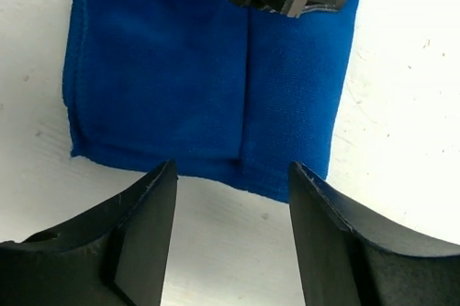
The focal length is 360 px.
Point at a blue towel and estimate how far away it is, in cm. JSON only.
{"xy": [200, 81], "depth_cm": 19.9}
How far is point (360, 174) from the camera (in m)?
0.247
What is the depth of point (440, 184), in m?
0.259
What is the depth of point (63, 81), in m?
0.196
